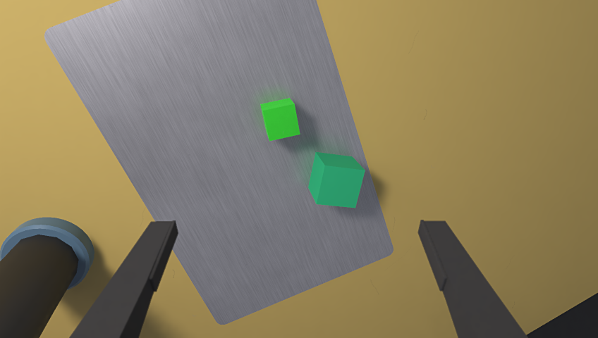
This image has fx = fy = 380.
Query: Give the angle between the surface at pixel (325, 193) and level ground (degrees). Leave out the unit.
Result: 0
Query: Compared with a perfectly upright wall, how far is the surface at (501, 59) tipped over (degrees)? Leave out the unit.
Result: 90
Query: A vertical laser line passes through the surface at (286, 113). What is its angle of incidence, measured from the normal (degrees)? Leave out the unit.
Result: 0
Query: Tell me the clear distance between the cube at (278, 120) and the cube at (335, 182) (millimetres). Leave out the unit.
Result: 41
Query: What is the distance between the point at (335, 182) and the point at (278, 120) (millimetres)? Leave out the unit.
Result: 93
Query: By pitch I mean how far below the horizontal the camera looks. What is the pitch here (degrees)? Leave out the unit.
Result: 67
